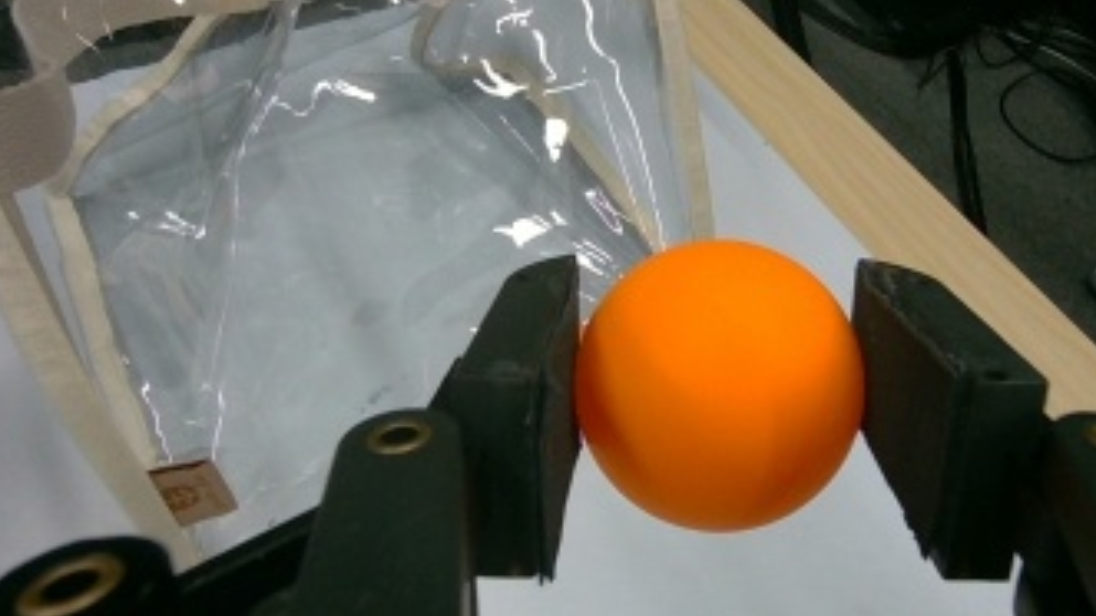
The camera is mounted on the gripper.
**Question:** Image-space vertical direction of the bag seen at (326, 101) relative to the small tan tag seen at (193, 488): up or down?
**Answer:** Up

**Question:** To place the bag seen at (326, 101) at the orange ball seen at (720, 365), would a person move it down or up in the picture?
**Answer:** Down

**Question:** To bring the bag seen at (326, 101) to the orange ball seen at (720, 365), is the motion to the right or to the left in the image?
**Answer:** Right

